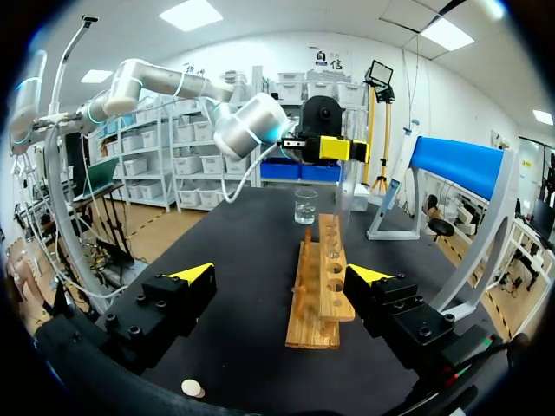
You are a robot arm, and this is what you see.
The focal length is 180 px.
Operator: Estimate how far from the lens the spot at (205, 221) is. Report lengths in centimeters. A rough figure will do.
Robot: I'd say 51 centimeters.
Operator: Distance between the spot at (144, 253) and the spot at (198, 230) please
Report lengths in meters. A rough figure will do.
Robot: My estimate is 1.57 meters.
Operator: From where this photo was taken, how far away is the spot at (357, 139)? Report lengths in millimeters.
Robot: The depth is 183 millimeters.
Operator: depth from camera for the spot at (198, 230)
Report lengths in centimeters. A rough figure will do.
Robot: Somewhere near 46 centimeters.
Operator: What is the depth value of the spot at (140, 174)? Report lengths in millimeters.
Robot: Approximately 2378 millimeters.
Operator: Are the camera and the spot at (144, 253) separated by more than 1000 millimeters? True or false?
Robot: True.
